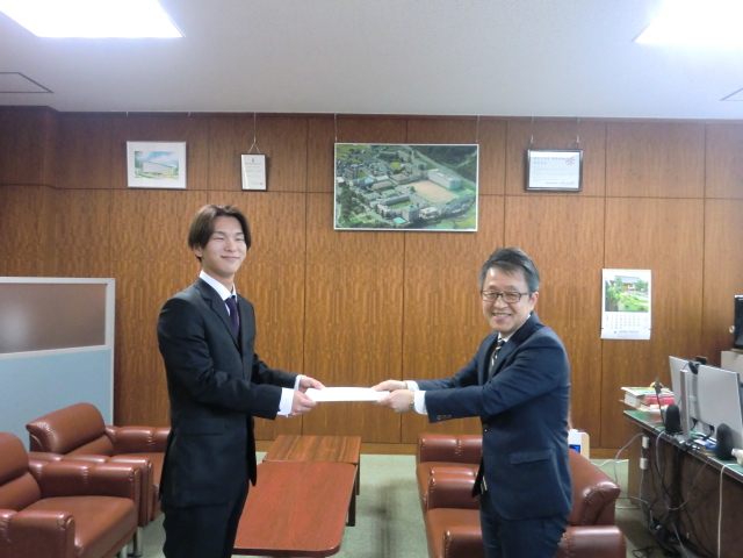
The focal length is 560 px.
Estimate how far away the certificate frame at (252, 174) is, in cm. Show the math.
Edge pixels: (253, 153), (253, 190)
Actual size ≈ 33.0 cm
Apparent size = 190 − 153 = 37 px
Depth = focal length × actual size / apparent size = 560 × 33.0 / 37 = 499.5 cm
